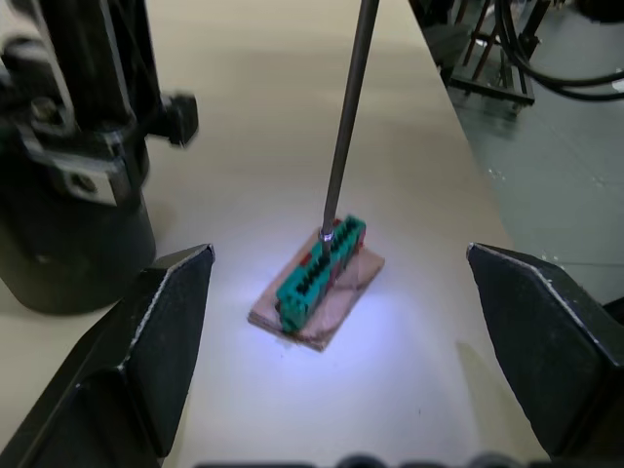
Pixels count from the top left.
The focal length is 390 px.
more remote of point 178,316 and point 66,250 = point 66,250
nearer of point 379,304 and point 537,432 = point 537,432
Distance (point 537,432, point 178,316) = 0.073 m
